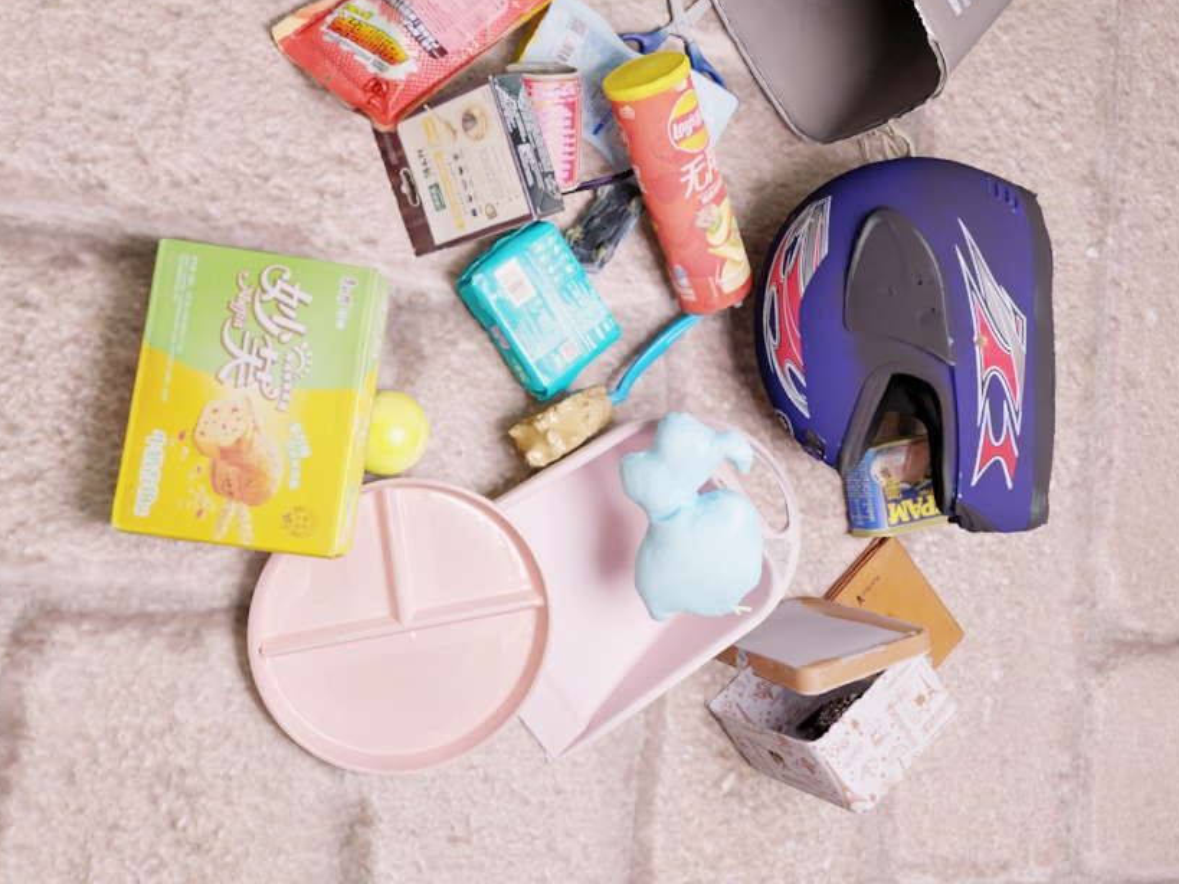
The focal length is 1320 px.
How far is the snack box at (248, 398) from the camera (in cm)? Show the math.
Edges: (272, 255), (230, 546)
Physical span parallel to the image plane ≈ 21.0 cm
Span in the image = sqrt((272 - 230)^2 + (546 - 255)^2) = 294 px
Depth = focal length * physical span / span in the image = 1320 * 21.0 / 294 = 94.3 cm
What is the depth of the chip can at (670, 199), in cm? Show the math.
Edges: (640, 55), (719, 311)
Physical span parallel to the image plane ≈ 22.1 cm
Span in the image = sqrt((719 - 640)^2 + (311 - 55)^2) = 268 px
Depth = focal length * physical span / span in the image = 1320 * 22.1 / 268 = 108.9 cm
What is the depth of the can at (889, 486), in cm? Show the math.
Edges: (846, 501), (932, 480)
Physical span parallel to the image plane ≈ 8.3 cm
Span in the image = sqrt((932 - 846)^2 + (501 - 480)^2) = 89 px
Depth = focal length * physical span / span in the image = 1320 * 8.3 / 89 = 123.1 cm
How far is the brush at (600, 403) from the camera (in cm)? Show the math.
Edges: (514, 443), (702, 318)
Physical span parallel to the image plane ≈ 18.9 cm
Span in the image = sqrt((702 - 514)^2 + (443 - 318)^2) = 226 px
Depth = focal length * physical span / span in the image = 1320 * 18.9 / 226 = 110.4 cm
